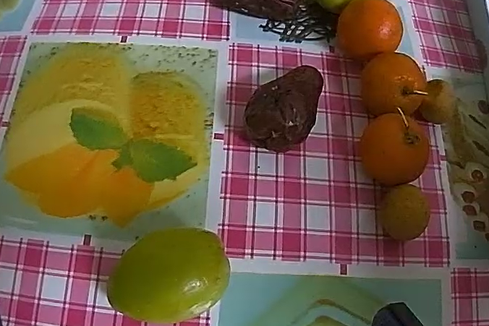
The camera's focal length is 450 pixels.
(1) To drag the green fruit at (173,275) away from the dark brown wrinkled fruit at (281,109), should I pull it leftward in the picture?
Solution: Yes
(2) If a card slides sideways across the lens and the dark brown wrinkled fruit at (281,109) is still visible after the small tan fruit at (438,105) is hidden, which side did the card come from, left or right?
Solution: Right
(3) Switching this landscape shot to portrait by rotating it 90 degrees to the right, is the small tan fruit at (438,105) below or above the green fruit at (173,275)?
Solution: Below
